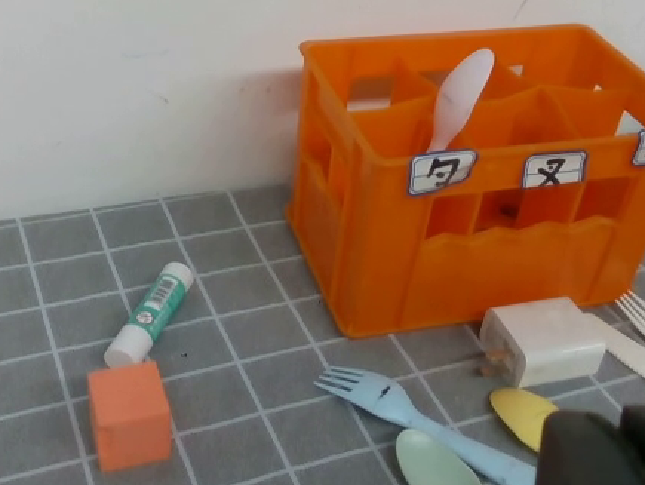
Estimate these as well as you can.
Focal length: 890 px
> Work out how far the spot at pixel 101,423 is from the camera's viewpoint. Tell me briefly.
Maybe 44.2 centimetres.
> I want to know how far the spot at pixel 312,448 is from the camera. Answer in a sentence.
I'd say 49.0 centimetres.
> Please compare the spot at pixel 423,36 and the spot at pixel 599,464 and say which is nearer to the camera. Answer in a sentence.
I'd say the spot at pixel 599,464.
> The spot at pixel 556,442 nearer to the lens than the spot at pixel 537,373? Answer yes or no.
Yes.
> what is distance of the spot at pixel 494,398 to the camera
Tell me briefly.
Somewhere near 53.2 centimetres.
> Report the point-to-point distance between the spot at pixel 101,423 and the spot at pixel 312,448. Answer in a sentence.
My estimate is 11.7 centimetres.
